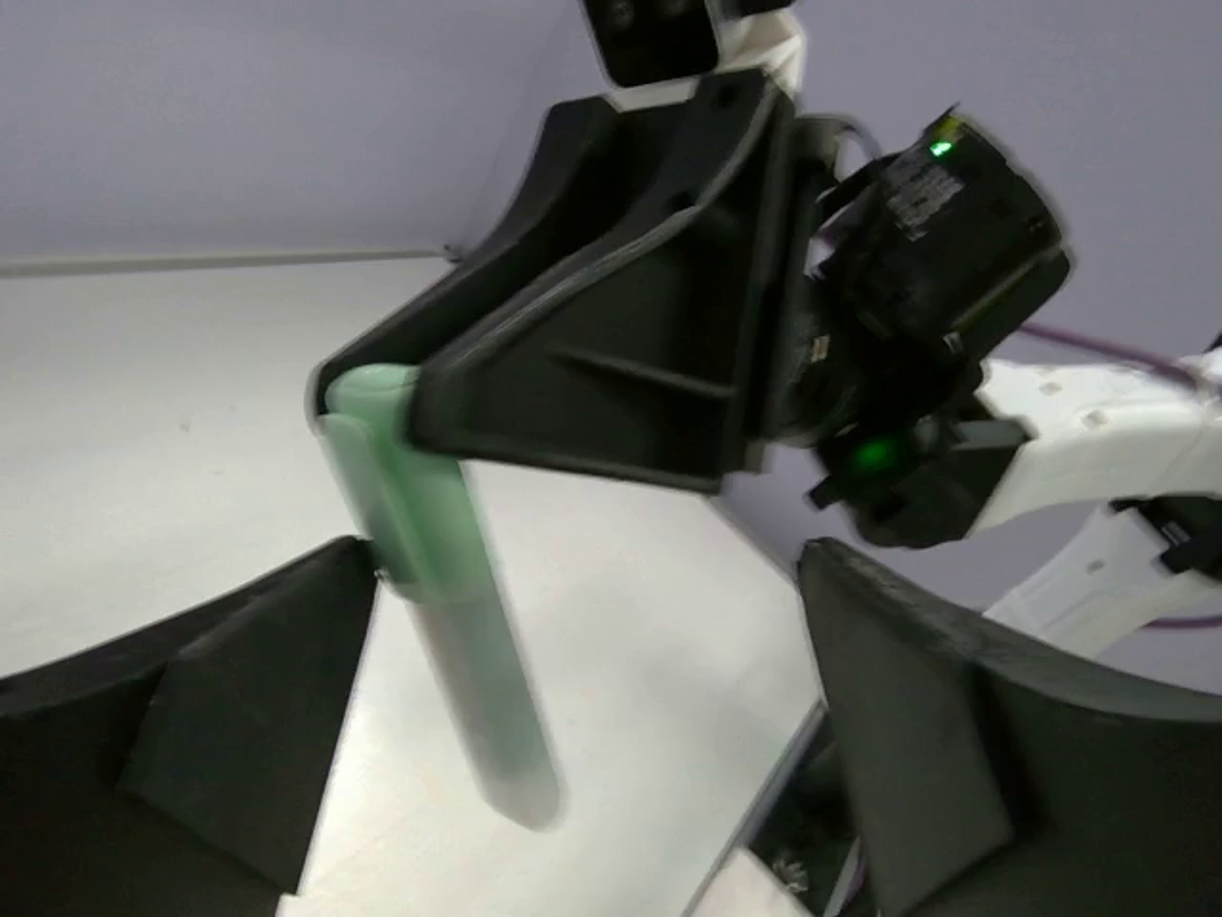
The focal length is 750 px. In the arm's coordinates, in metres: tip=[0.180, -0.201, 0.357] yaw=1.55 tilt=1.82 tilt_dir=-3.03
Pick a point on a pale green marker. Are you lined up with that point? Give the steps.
Pale green marker: at (409, 497)
Where the gripper would land if lowered vertically: (525, 644)
Error right in the picture ≈ -0.036 m
Error up in the picture ≈ -0.006 m, after correcting for the viewing angle (in raw pixels, the point is above the landing spot)
Picture right, in the arm's axes = (cos(yaw), sin(yaw)) = (cos(1.55), sin(1.55)) = (0.021, 1.000)
Picture up, in the arm's axes = (-sin(yaw), cos(yaw)) = (-1.000, 0.021)
Move = error right × picture right + error up × picture up = -0.036 × (0.021, 1.000) + (-0.006) × (-1.000, 0.021) = (0.005, -0.036) m
Target = tip + move = (0.180, -0.201) + (0.005, -0.036) = (0.185, -0.237) m
Length of the move = √(0.005² + (-0.036)²) = 0.036 m
Lined up (within 0.02 m)? 0.036 ≥ 0.02, so no
